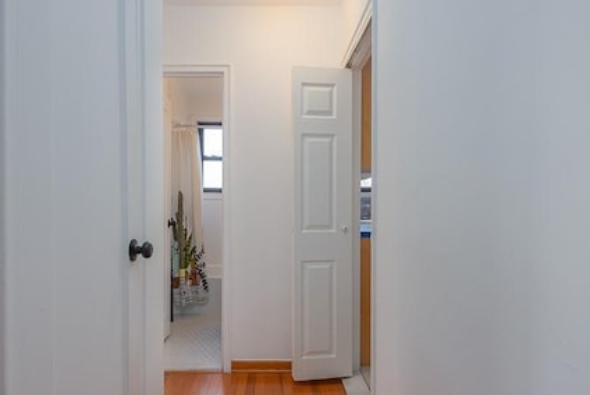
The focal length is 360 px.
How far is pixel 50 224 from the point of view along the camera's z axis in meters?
0.64

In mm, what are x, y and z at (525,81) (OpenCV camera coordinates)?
(440, -221, 727)

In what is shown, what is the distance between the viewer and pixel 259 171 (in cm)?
261

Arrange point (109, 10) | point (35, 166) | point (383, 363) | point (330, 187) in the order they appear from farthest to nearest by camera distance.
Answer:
1. point (330, 187)
2. point (383, 363)
3. point (109, 10)
4. point (35, 166)

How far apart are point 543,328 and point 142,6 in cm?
142

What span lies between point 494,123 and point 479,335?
490mm

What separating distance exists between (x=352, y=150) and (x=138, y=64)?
5.24 ft

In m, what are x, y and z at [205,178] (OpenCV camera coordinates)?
(-1.30, -0.26, 5.17)

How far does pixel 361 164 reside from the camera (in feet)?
8.83

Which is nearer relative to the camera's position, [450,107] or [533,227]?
[533,227]

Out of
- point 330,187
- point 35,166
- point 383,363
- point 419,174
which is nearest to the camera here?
point 35,166

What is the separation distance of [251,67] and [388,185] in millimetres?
1559

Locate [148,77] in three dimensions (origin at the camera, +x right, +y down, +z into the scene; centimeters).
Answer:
(-54, -43, 132)

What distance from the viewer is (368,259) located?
2.66 meters

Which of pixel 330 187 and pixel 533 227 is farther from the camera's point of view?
pixel 330 187

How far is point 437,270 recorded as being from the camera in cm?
108

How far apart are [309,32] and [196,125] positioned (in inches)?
105

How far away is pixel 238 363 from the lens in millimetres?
2505

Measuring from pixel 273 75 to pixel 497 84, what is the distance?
2.00 metres

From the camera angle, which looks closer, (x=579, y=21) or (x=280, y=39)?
(x=579, y=21)

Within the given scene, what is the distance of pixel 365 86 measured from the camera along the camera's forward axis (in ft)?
9.35

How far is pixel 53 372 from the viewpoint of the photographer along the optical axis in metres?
0.67

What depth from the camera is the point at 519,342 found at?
722 millimetres
